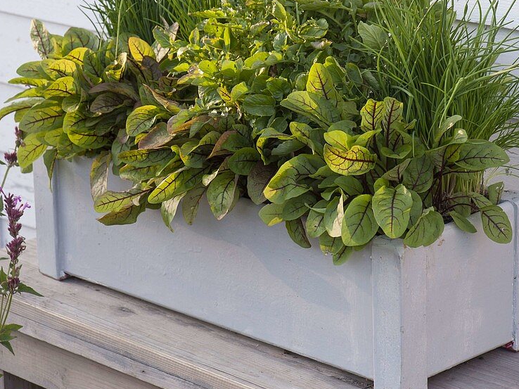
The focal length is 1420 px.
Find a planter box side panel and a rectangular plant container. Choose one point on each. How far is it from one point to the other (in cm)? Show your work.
Planter box side panel: at (223, 274), depth ~ 168.1 cm
Rectangular plant container: at (305, 287), depth ~ 159.9 cm
Offset in the image plane ~ 9.7 cm
Depth offset = 168.1 - 159.9 = 8.2 cm
Total distance = sqrt(offset in the image plane**2 + depth offset**2) = sqrt(9.7**2 + 8.2**2) = 12.7 cm
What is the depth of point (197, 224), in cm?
168.7
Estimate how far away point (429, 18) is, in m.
1.562
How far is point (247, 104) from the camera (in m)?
1.580
